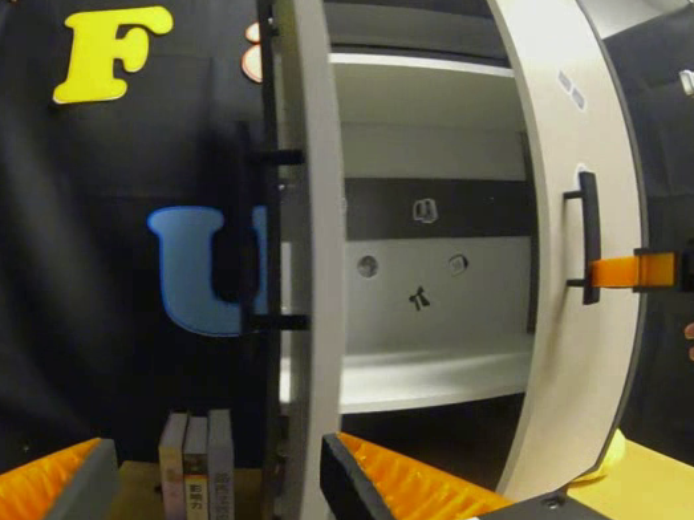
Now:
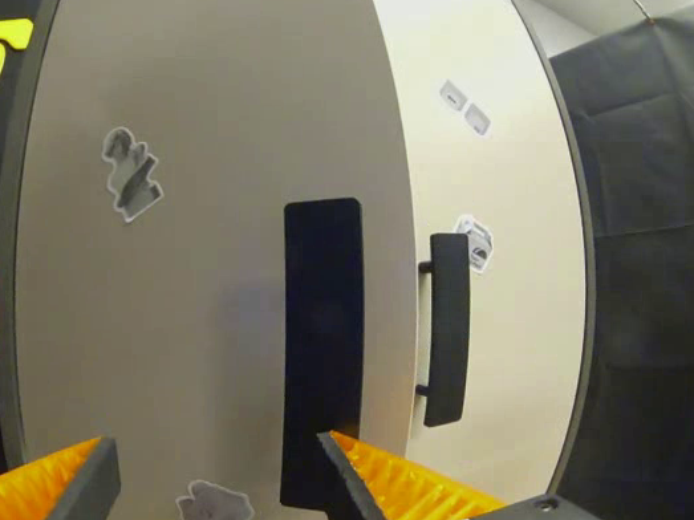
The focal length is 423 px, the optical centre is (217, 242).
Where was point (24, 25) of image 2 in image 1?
[160, 12]
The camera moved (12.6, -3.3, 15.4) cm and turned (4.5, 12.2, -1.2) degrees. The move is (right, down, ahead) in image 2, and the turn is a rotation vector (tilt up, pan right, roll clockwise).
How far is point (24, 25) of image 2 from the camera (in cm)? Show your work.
In image 1: (160, 12)
Lens distortion: too large to triangulate
Estimated depth ≈ 88.1 cm
